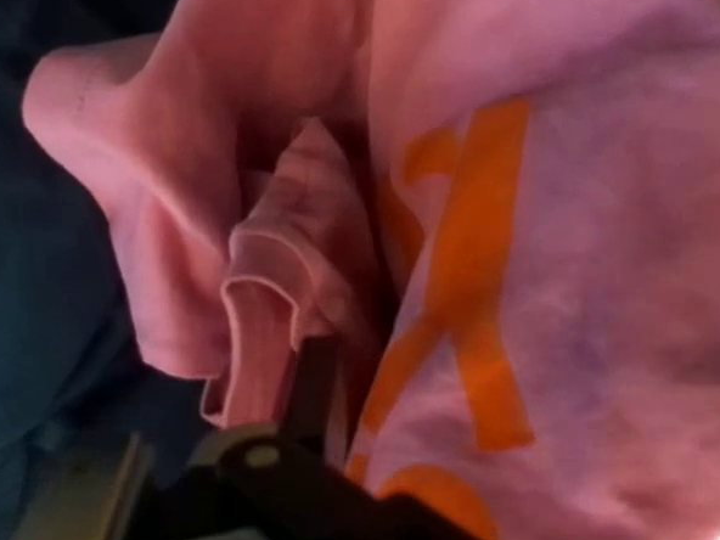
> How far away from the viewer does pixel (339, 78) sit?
The depth is 286 millimeters.
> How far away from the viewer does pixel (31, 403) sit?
The depth is 255 millimeters.
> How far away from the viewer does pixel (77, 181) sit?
The depth is 246 millimeters.
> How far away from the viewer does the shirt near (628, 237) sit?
The depth is 173 millimeters.
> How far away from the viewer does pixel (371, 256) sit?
The depth is 242 millimeters.
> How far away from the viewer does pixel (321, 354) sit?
The depth is 145 millimeters.
